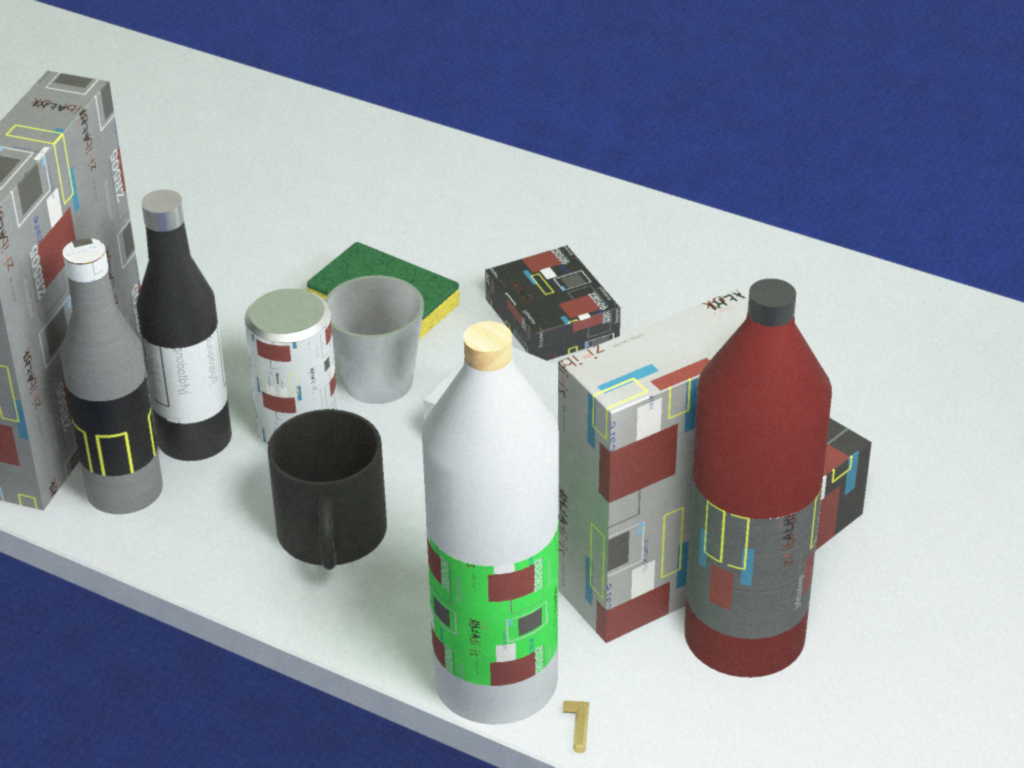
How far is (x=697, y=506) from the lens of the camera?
1.478m

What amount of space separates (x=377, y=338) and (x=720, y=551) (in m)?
0.379

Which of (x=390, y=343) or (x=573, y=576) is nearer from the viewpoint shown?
(x=573, y=576)

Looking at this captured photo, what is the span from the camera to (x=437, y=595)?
1.462 metres

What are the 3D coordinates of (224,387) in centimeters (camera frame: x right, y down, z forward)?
(-22.7, 0.3, 171.4)

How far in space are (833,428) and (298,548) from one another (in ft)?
1.352

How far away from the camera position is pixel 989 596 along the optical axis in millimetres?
1604

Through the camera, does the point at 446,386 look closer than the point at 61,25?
Yes

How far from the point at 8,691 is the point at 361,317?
0.946 metres

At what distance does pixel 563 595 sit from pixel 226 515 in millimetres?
274

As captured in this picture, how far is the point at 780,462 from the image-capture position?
141.5 cm

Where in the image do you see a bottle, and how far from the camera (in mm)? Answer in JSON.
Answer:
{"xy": [107, 390], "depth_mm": 1604}

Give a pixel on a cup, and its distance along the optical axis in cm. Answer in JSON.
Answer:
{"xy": [367, 353], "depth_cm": 173.4}

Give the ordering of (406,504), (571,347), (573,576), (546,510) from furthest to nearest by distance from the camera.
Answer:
(571,347) → (406,504) → (573,576) → (546,510)

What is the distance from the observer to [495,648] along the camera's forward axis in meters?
1.465

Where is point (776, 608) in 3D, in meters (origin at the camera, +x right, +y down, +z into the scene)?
(0.183, 0.155, 1.504)

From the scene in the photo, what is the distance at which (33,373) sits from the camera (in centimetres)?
162.5

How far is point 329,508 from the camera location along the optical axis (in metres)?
1.580

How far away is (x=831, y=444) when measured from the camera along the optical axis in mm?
1623
